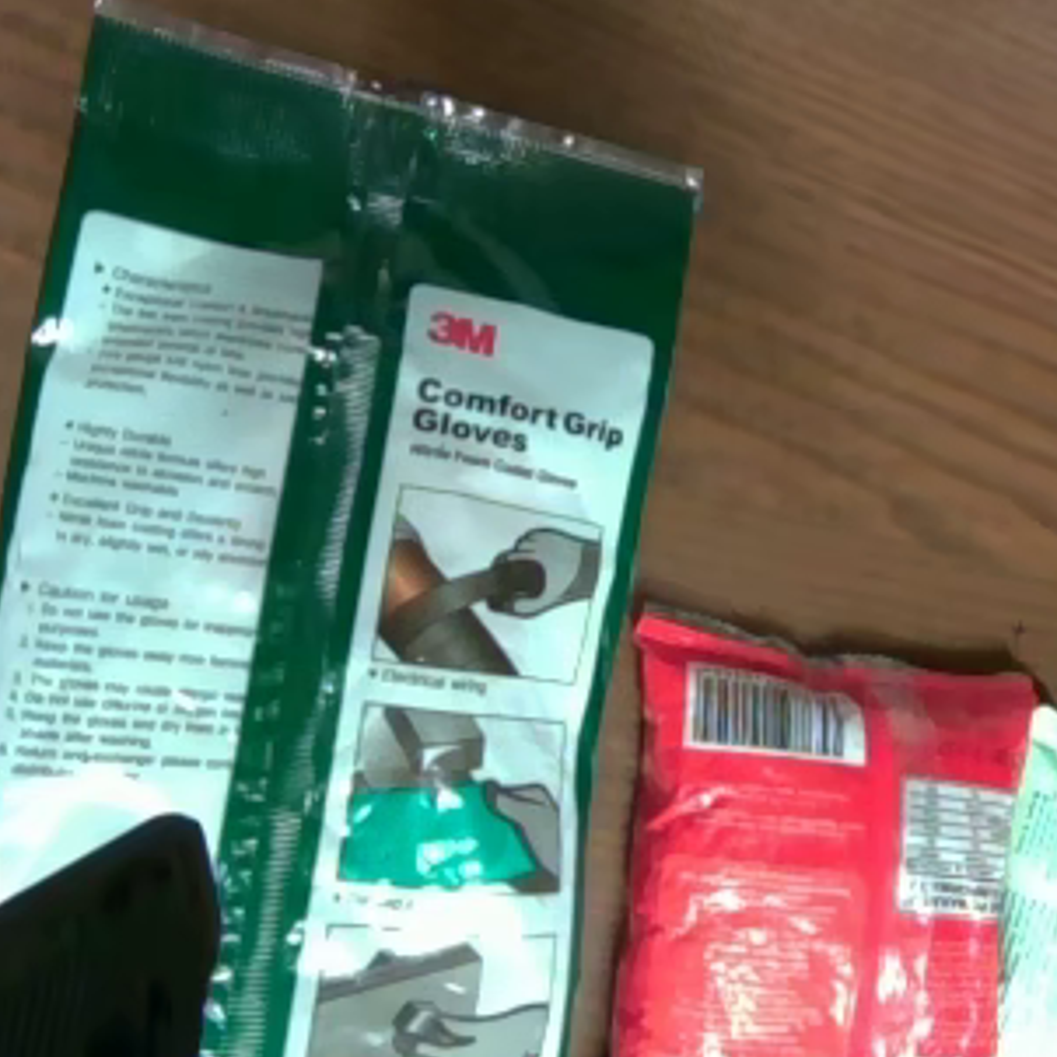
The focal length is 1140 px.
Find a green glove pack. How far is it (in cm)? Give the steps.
Position in the image: (362, 302)
Endpoints: (1, 521), (616, 638)
Size in the image = sqrt((616 - 1)^2 + (638 - 521)^2) = 626 px
Actual size: about 13.2 cm
Distance = focal length * actual size / size in the image = 1140 * 13.2 / 626 = 24.0 cm
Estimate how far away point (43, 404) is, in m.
0.232
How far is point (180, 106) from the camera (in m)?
0.244
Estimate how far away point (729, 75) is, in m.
0.310
